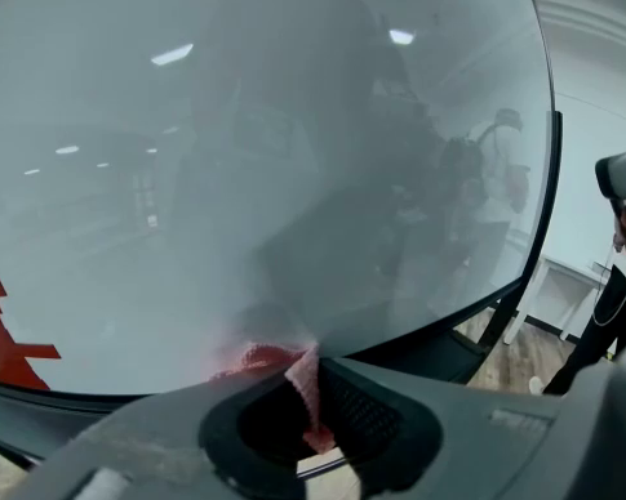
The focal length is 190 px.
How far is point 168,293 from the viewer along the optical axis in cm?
9.5

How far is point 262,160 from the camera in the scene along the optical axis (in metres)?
0.094

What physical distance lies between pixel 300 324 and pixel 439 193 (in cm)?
13.4

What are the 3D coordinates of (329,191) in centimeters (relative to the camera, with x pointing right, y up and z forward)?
(0.9, 3.3, 10.7)

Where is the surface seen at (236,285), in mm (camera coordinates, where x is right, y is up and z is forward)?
(-43, -20, 104)

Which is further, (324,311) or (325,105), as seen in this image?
(324,311)

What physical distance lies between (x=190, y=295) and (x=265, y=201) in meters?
0.068

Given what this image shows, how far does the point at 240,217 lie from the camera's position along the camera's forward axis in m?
0.098

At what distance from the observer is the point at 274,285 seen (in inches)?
4.28

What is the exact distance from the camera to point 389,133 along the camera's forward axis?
10.8cm

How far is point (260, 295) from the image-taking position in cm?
10.8

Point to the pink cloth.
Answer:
(305, 383)

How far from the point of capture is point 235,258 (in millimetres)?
101

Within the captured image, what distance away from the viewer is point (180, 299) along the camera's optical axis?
0.097 meters

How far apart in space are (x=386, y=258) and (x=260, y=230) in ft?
0.266

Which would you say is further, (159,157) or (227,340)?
(227,340)
